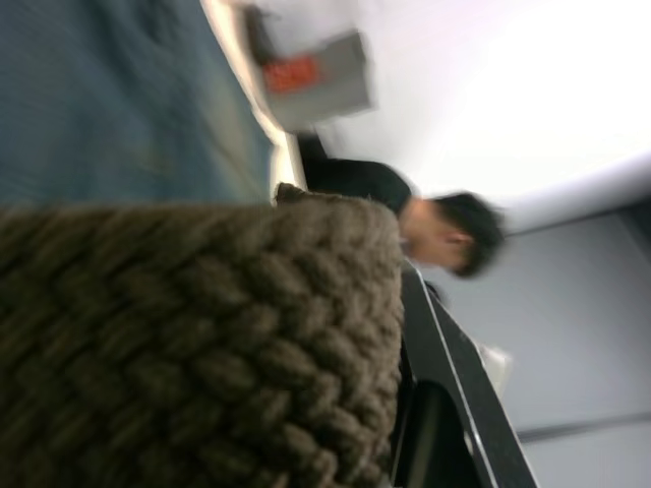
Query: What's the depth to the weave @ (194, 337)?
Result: 4.9 cm or so.
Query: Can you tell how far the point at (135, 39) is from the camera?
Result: 26.5 cm.
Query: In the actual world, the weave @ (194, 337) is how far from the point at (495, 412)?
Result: Close to 4.7 cm.
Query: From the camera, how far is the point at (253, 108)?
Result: The point at (253, 108) sits about 54.4 cm away.
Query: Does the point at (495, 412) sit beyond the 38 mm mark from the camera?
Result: yes
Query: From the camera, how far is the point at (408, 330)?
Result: It's 6.8 cm away.
